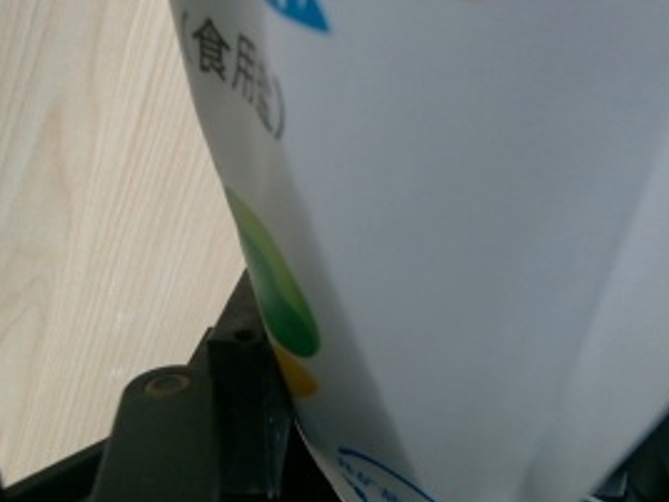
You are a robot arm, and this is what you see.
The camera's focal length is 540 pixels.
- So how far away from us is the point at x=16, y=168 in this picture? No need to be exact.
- Approximately 201 mm.
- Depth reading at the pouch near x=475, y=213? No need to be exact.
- Approximately 54 mm.
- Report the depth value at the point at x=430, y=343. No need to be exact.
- Approximately 64 mm.
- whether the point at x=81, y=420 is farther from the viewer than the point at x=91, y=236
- Yes.
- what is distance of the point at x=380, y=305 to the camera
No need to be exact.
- Approximately 64 mm.
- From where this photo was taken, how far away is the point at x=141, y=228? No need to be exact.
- Approximately 292 mm.
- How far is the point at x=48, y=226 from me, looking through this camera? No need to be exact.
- Approximately 228 mm.
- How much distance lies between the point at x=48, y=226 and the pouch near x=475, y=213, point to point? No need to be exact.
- Approximately 219 mm.
